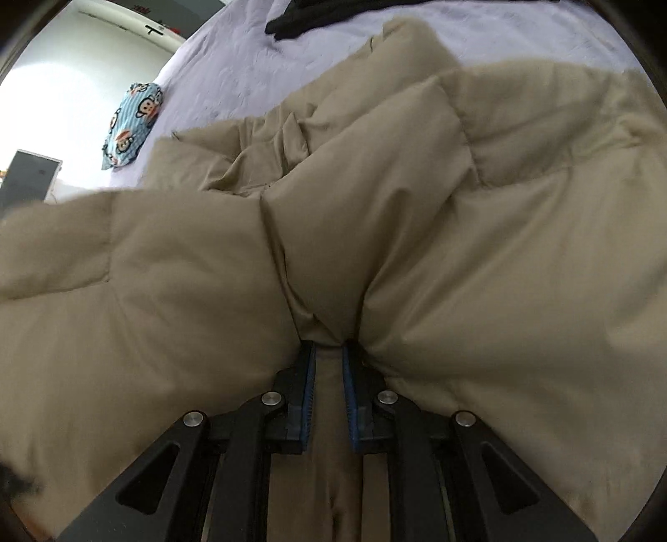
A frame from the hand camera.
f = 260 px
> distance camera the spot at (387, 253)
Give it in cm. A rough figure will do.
Approximately 9 centimetres
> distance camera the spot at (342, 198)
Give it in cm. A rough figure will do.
Approximately 9 centimetres
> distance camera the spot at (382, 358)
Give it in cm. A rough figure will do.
Approximately 10 centimetres
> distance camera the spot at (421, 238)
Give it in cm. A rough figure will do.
Approximately 9 centimetres
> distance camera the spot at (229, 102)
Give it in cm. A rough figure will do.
Approximately 27 centimetres
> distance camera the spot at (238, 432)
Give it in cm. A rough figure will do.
Approximately 6 centimetres
